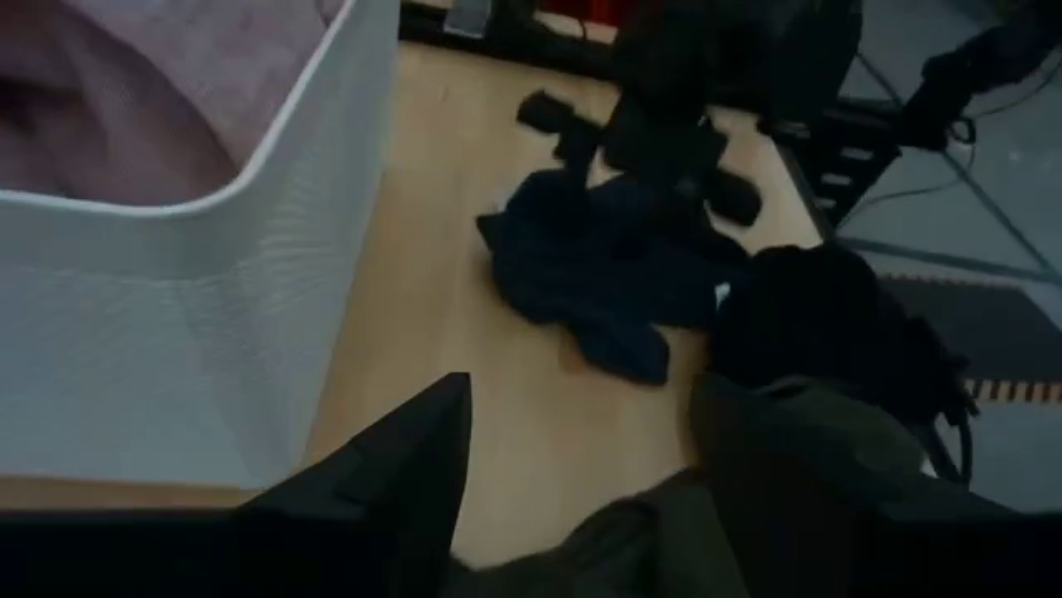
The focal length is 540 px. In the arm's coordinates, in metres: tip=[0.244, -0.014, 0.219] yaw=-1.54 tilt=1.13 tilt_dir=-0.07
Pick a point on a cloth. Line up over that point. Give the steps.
Cloth: pixel (609, 271)
Where the gripper would land: below the picture
Offset right in the picture ~ 0.086 m
Offset up in the picture ~ 0.249 m
Picture right, in the arm's axes = (cos(yaw), sin(yaw)) = (cos(-1.54), sin(-1.54)) = (0.031, -1.000)
Picture up, in the arm's axes = (-sin(yaw), cos(yaw)) = (1.000, 0.031)
Move = offset right * picture right + offset up * picture up = 0.086 * (0.031, -1.000) + 0.249 * (1.000, 0.031) = (0.252, -0.078) m
Target = tip + move = (0.244, -0.014) + (0.252, -0.078) = (0.496, -0.092) m
Length of the move = sqrt(0.252**2 + (-0.078)**2) = 0.264 m
Lined up already (within 0.02 m)? 0.264 >= 0.02, so no
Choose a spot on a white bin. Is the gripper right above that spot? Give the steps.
White bin: pixel (171, 304)
Where the gripper would land: below the picture
Offset right in the picture ~ -0.109 m
Offset up in the picture ~ 0.043 m
Picture right, in the arm's axes = (cos(yaw), sin(yaw)) = (cos(-1.54), sin(-1.54)) = (0.031, -1.000)
Picture up, in the arm's axes = (-sin(yaw), cos(yaw)) = (1.000, 0.031)
Move = offset right * picture right + offset up * picture up = -0.109 * (0.031, -1.000) + 0.043 * (1.000, 0.031) = (0.040, 0.110) m
Target = tip + move = (0.244, -0.014) + (0.040, 0.110) = (0.284, 0.096) m
Length of the move = sqrt(0.040**2 + 0.110**2) = 0.117 m
Lined up (within 0.02 m)? 0.117 >= 0.02, so no
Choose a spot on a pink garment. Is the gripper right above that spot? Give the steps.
Pink garment: pixel (145, 82)
Where the gripper would land: below the picture
Offset right in the picture ~ -0.171 m
Offset up in the picture ~ 0.160 m
Picture right, in the arm's axes = (cos(yaw), sin(yaw)) = (cos(-1.54), sin(-1.54)) = (0.031, -1.000)
Picture up, in the arm's axes = (-sin(yaw), cos(yaw)) = (1.000, 0.031)
Move = offset right * picture right + offset up * picture up = -0.171 * (0.031, -1.000) + 0.160 * (1.000, 0.031) = (0.155, 0.176) m
Target = tip + move = (0.244, -0.014) + (0.155, 0.176) = (0.399, 0.162) m
Length of the move = sqrt(0.155**2 + 0.176**2) = 0.235 m
Lined up (within 0.02 m)? 0.235 >= 0.02, so no
